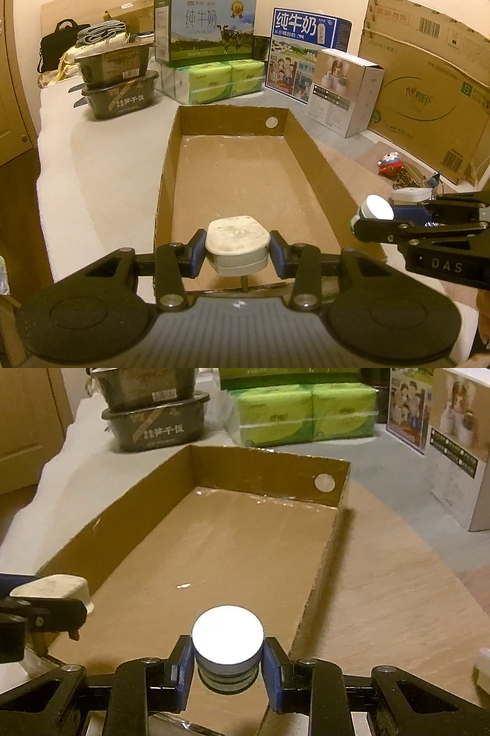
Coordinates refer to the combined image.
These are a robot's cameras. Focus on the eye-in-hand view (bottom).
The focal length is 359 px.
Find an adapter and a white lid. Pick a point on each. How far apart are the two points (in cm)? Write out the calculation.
Adapter: pixel (56, 589), depth: about 19.2 cm
White lid: pixel (227, 636), depth: about 12.3 cm
Gap in the image plane: about 10.0 cm
Depth gap = 19.2 - 12.3 = 6.9 cm
Distance = sqrt(gap in the image plane^2 + depth gap^2) = sqrt(10.0^2 + 6.9^2) = 12.1 cm
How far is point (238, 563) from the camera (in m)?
0.362
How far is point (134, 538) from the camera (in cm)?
38.8
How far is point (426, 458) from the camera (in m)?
0.442
